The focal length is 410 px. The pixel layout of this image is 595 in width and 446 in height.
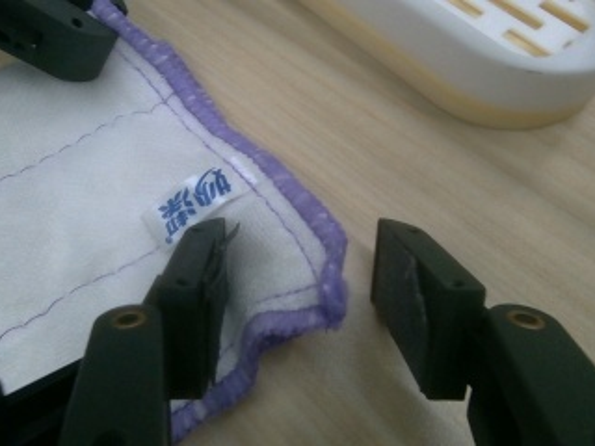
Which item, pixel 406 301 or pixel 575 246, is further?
pixel 575 246

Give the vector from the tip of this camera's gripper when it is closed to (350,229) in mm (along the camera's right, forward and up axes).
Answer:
(16, 7, 5)

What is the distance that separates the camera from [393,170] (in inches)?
5.03

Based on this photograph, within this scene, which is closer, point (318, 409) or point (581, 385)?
point (581, 385)

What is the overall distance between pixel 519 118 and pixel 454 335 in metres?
0.085

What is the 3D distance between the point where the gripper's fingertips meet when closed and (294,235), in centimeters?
2.4

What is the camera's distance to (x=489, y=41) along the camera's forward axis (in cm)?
11.5

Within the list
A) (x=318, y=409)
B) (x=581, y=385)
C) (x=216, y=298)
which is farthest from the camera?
(x=318, y=409)

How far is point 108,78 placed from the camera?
123 mm

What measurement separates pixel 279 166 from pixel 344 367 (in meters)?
0.054

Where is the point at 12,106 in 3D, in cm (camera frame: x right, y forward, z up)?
(-8.7, 11.6, 3.6)

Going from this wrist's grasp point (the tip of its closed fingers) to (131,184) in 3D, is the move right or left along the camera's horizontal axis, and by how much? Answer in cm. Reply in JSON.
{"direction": "left", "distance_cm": 4.1}

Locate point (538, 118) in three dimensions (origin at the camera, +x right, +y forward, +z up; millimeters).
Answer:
(72, 128, 32)

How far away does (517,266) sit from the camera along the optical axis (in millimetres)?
117

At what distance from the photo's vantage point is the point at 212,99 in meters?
0.137

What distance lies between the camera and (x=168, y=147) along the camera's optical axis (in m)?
0.105

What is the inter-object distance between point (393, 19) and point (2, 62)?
0.466 feet

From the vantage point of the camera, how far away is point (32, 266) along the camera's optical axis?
0.092m

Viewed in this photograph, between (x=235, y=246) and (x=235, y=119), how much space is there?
0.199ft

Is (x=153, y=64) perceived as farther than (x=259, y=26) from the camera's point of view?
No

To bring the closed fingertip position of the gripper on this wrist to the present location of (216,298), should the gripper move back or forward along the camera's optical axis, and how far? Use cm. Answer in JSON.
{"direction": "back", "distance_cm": 3.5}

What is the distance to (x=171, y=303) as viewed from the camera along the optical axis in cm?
6.5

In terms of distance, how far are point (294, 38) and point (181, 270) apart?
4.34 inches

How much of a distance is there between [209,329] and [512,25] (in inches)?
5.22

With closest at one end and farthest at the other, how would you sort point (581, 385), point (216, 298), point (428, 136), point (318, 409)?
point (581, 385), point (216, 298), point (318, 409), point (428, 136)

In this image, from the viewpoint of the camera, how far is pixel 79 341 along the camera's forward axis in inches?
3.39

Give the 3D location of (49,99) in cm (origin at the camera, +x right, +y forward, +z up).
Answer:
(-7.9, 12.1, 3.9)
